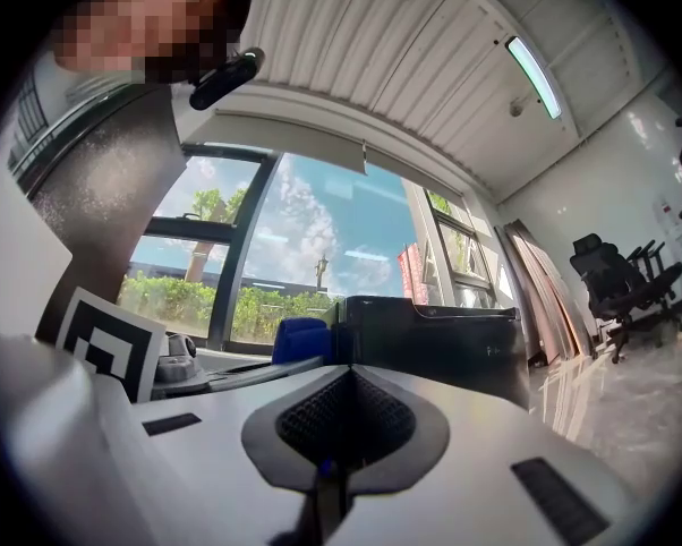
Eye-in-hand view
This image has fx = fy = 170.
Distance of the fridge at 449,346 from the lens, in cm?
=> About 14.5 cm
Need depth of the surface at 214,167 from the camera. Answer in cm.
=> About 110.3 cm
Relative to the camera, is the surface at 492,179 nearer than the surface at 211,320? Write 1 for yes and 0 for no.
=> 0
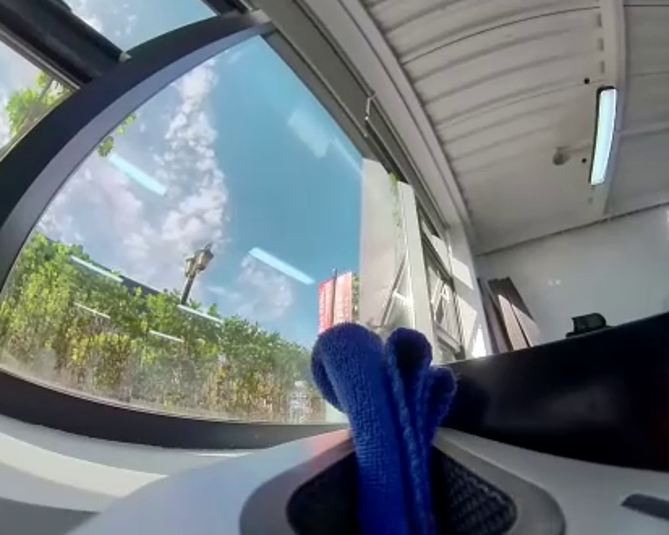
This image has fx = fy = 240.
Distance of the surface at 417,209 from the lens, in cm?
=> About 202.8 cm
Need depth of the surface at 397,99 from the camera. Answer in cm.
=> About 176.1 cm
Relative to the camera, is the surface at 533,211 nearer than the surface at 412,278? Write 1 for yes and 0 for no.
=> 0
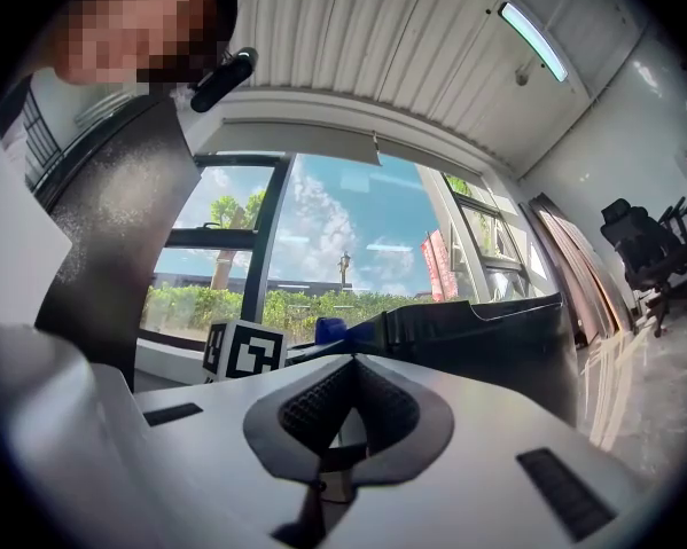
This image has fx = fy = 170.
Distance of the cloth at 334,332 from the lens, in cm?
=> About 27.4 cm
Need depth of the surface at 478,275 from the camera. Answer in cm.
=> About 122.2 cm
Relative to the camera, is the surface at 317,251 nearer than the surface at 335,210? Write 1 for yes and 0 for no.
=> 1
